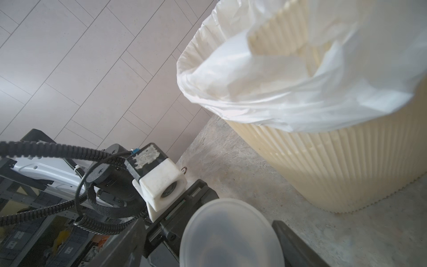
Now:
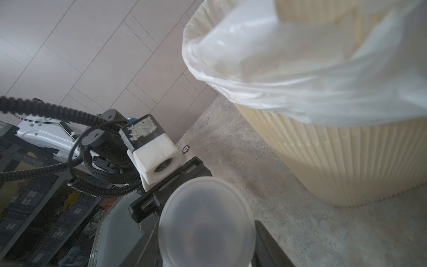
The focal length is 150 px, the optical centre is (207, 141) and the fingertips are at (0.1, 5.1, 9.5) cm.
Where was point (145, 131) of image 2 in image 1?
[149, 159]
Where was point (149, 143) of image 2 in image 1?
[154, 169]
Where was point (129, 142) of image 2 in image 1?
[135, 171]
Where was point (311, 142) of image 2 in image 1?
[299, 149]
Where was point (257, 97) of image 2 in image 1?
[245, 113]
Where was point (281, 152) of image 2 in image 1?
[274, 162]
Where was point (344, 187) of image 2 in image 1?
[339, 192]
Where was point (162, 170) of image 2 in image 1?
[168, 195]
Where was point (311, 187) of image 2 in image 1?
[309, 196]
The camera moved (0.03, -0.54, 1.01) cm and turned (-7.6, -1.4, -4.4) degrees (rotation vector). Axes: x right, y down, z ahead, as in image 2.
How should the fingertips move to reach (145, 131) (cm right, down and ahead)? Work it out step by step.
Same point in image 1: (149, 159)
Lens distortion: small
Corrected for the turn = (149, 159) rotated by (7.6, 1.4, 4.4) degrees = (153, 135)
Disparity in x = 153 - 145 = 8 px, too small to triangulate
Depth ≈ 12.9 cm
Right of the camera = (x - centre x) · depth / focal length = (145 - 207) · 12.9 / 150 = -5.3 cm
Down from the camera = (y - centre y) · depth / focal length = (131 - 141) · 12.9 / 150 = -0.9 cm
Offset = (right, down, depth) - fingertips = (-5.3, -0.9, 12.9) - (0.1, 5.1, 9.5) = (-5.4, -6.0, 3.4) cm
Between the fingers? no
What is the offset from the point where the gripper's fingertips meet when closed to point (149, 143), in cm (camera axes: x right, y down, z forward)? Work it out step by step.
Same point in image 1: (154, 169)
Lens distortion: small
Corrected for the turn = (154, 169) rotated by (7.6, 1.4, 4.4) degrees = (158, 145)
Disparity in x = 158 - 149 = 9 px, too small to triangulate
Depth ≈ 12.4 cm
Right of the camera = (x - centre x) · depth / focal length = (149 - 207) · 12.4 / 150 = -4.8 cm
Down from the camera = (y - centre y) · depth / focal length = (143 - 141) · 12.4 / 150 = 0.2 cm
Offset = (right, down, depth) - fingertips = (-4.8, 0.2, 12.4) - (0.1, 5.1, 9.5) = (-4.9, -4.9, 2.9) cm
Between the fingers? no
